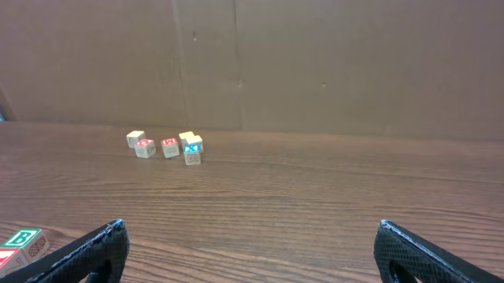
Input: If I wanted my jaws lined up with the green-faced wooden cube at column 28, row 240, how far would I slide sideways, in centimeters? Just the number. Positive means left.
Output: 26.9
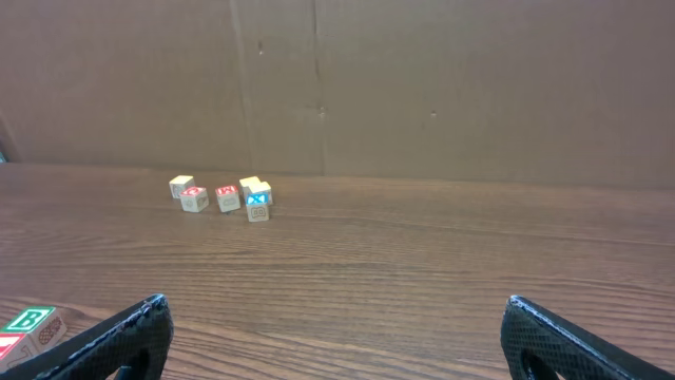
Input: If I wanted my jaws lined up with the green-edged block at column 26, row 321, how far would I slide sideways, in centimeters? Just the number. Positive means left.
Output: 28.1
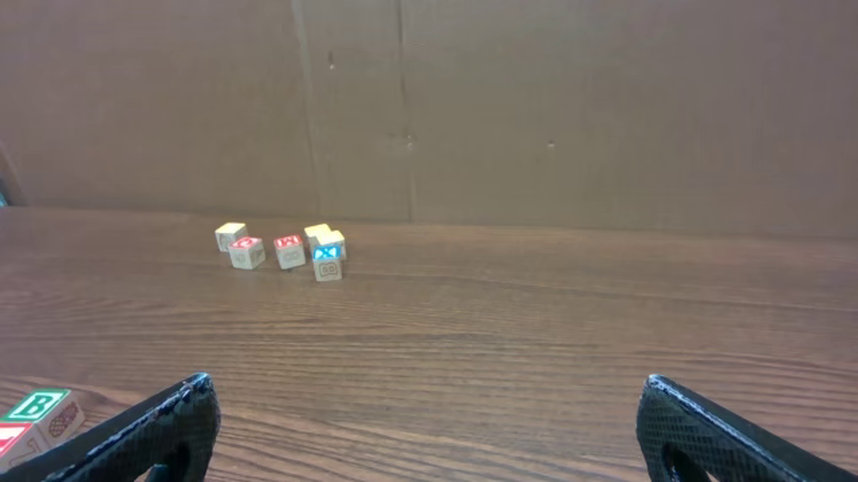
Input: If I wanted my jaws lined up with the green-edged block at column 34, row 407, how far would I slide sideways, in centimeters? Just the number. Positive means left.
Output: 28.1
